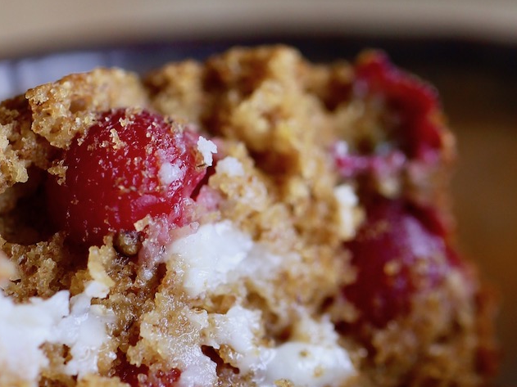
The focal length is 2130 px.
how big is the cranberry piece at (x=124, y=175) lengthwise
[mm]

15 millimetres.

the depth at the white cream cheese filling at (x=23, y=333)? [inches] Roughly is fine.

Somewhere near 8 inches.

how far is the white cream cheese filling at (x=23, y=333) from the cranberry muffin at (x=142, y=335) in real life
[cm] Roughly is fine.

They're about 1 centimetre apart.

